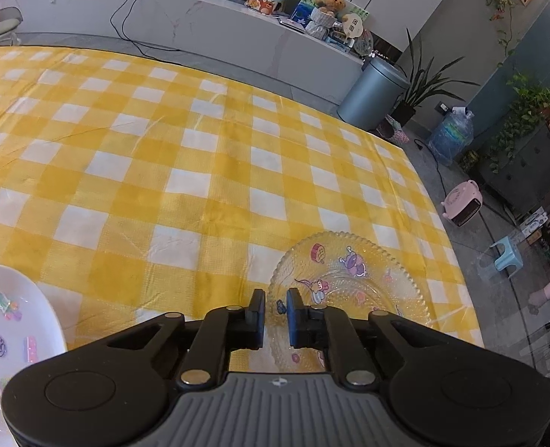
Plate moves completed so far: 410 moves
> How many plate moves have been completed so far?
410 moves
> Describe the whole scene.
A black gripper reaches over a table covered with a yellow and white checked cloth, next to a clear plate with colourful decorations. Part of a white plate shows at the left edge. Beyond the table are a pale ledge with assorted items, a grey bin, a potted plant and a dark tiled floor.
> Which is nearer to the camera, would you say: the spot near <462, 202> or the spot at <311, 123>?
the spot at <311, 123>
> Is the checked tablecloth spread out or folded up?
The tablecloth is spread out over the table.
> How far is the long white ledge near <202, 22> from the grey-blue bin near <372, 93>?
95cm
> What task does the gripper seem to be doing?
Handling a clear plate
